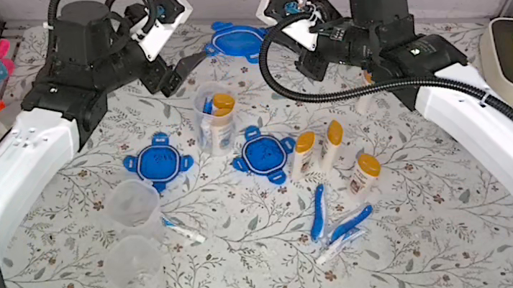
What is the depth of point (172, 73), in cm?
74.3
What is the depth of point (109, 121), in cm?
107.1
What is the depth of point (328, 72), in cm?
75.7
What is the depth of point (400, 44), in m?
0.647
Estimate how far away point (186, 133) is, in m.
1.048
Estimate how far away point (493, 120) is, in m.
0.530
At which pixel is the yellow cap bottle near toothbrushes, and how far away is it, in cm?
(336, 129), 92.3 cm
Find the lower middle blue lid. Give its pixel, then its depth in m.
(266, 155), 1.020 m
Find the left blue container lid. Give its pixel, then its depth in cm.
(160, 163), 101.2 cm
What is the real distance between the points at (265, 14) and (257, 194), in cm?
41.3
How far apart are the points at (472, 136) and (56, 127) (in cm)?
43.2
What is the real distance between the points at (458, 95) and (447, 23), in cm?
75.7
